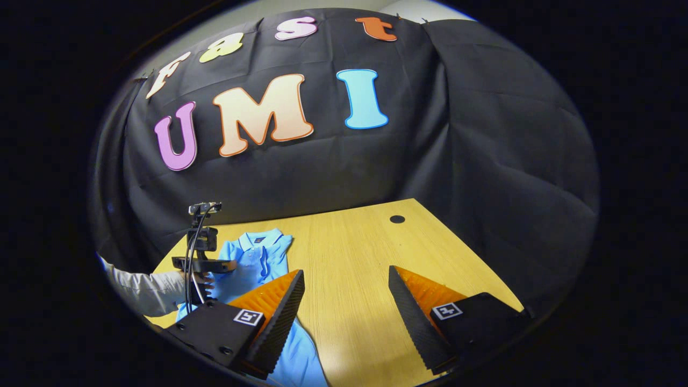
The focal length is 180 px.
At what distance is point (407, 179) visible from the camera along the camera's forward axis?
716 mm

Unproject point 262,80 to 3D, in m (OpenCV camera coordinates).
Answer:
(-0.309, -0.503, 0.443)

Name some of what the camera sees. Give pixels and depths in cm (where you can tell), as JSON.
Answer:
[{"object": "shirt", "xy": [252, 263], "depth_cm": 41.1}, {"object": "light sleeve", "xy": [144, 289]}]

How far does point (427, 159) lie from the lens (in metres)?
0.703

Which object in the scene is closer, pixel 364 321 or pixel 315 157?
pixel 364 321

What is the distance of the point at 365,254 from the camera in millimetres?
428

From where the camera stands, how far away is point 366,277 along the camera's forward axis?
353mm

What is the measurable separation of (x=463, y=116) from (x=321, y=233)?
83.7 centimetres

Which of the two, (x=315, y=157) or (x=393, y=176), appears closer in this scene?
(x=315, y=157)

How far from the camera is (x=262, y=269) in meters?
0.382

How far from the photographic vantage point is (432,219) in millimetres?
527

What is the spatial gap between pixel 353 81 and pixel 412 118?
0.968 ft

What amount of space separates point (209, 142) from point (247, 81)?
30.4 centimetres

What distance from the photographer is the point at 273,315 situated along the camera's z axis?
6.9 cm

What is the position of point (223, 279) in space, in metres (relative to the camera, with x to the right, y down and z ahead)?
(-0.340, 0.259, 0.340)

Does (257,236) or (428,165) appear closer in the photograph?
(257,236)

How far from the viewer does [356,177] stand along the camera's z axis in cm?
65.3

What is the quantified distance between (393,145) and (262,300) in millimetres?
677
